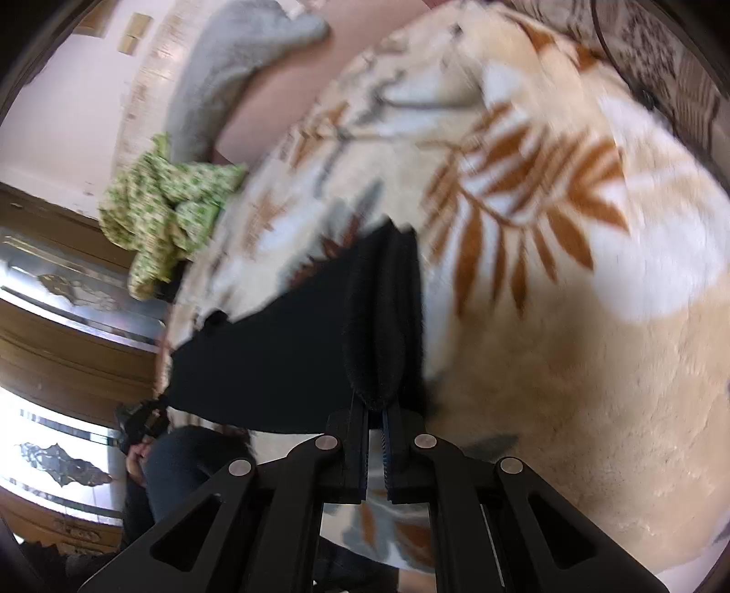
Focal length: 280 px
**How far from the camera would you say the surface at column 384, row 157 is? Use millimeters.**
216 mm

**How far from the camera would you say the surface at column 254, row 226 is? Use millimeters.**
406 mm

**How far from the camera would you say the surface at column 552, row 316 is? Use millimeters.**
91 mm

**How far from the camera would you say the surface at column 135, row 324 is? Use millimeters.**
1035 mm

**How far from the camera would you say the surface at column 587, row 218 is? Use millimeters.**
79 mm

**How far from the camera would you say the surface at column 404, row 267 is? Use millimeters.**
148 mm

